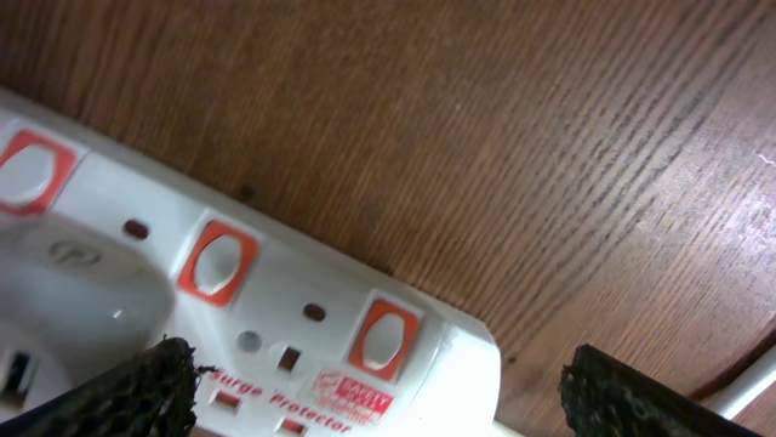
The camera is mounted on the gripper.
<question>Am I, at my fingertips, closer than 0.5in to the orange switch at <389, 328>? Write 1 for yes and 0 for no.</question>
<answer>0</answer>
